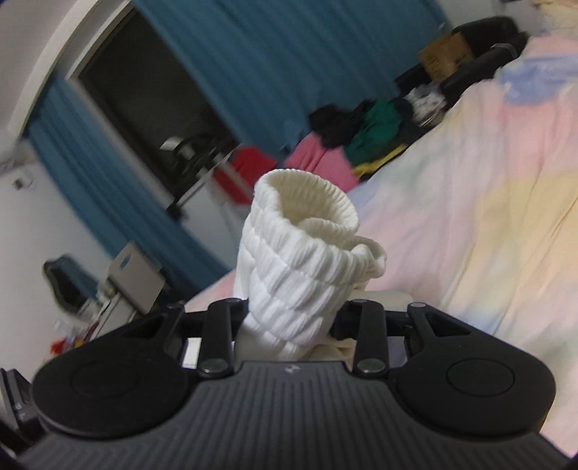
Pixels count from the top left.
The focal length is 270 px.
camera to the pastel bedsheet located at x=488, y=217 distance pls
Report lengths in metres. I'd say 0.34 metres.
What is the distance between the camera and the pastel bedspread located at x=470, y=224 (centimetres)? It's about 36 centimetres away.
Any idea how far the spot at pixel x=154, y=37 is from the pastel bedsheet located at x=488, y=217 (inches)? I'd say 84 inches.
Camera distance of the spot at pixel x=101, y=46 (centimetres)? The depth is 133 centimetres.
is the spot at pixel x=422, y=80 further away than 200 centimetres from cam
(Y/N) N
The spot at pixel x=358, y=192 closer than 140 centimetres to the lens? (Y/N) Y
